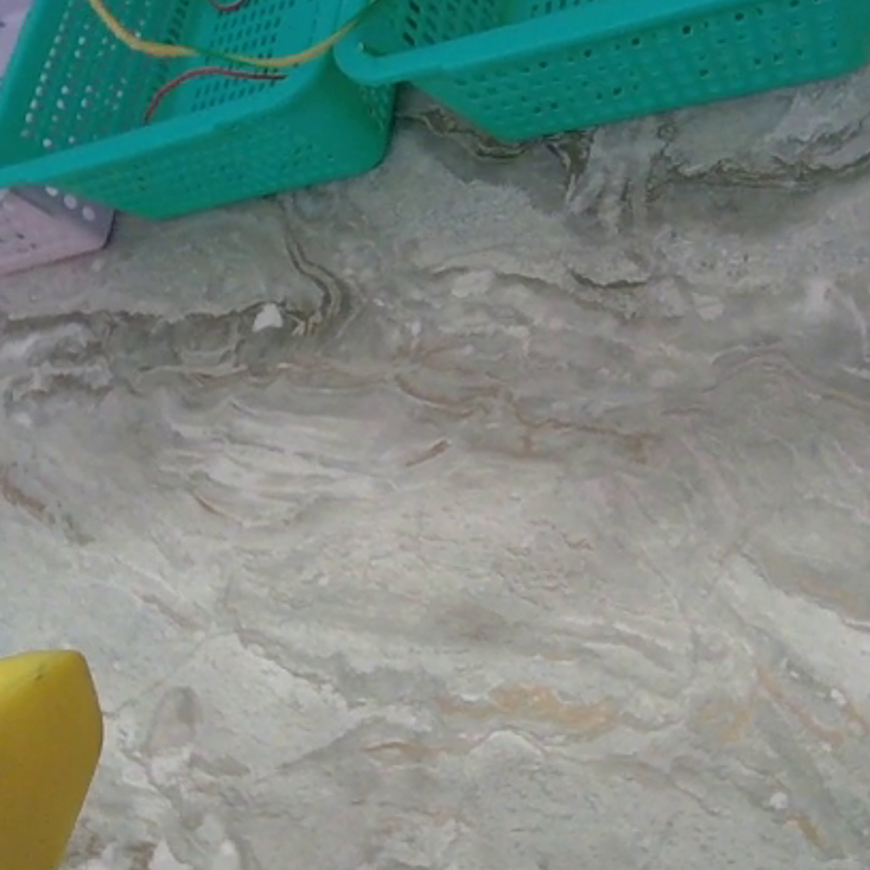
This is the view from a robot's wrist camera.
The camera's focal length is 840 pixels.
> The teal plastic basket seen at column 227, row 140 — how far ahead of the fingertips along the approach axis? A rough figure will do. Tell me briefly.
Estimated 0.38 m.
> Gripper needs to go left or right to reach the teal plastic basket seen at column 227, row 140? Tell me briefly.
Left!
